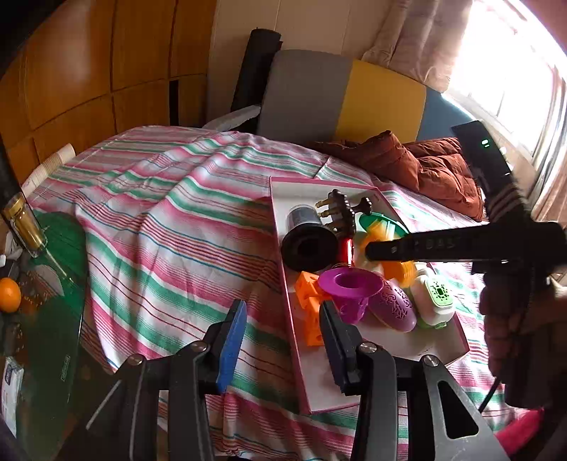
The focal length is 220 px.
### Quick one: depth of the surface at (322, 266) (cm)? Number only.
22.7

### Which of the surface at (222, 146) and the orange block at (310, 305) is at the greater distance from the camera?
surface at (222, 146)

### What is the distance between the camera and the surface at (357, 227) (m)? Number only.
0.303

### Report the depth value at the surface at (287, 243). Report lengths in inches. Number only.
8.2

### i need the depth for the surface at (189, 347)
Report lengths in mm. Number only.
73

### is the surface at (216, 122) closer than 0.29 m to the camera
No

